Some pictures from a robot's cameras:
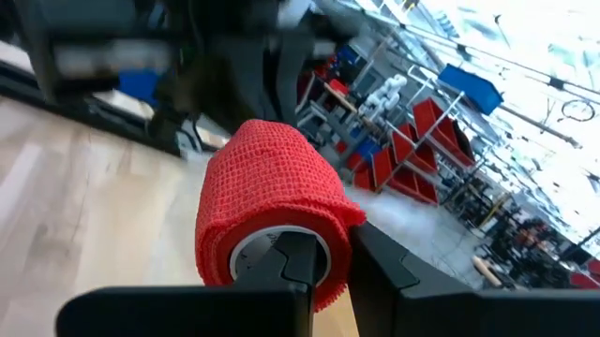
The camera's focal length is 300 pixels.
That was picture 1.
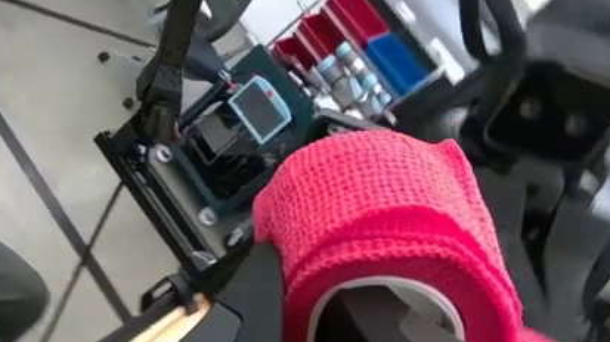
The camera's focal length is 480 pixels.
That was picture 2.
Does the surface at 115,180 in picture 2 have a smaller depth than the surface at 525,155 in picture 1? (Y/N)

Y

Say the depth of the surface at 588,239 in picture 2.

0.18 metres

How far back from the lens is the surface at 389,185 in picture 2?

0.09 metres

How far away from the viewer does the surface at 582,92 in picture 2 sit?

0.19 metres

